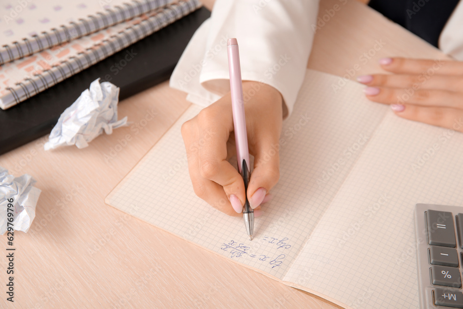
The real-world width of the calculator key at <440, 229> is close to 1.7 cm.
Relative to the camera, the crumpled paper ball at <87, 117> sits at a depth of 33.1 cm.
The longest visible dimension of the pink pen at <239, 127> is 12.8 cm.
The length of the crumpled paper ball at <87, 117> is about 6.6 cm.
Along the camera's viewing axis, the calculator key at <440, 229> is 29.7 cm out.
